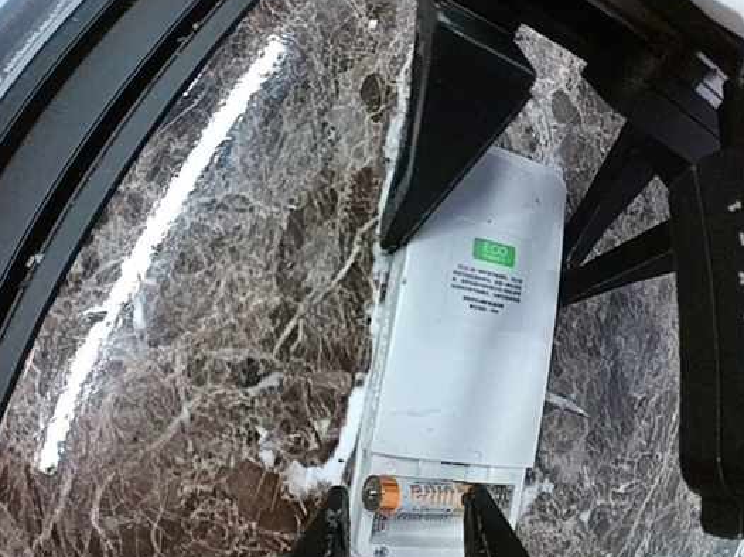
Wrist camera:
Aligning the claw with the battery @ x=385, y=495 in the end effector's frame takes 1 cm left and 2 cm down.
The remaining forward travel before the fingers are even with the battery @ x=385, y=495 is 2 cm.
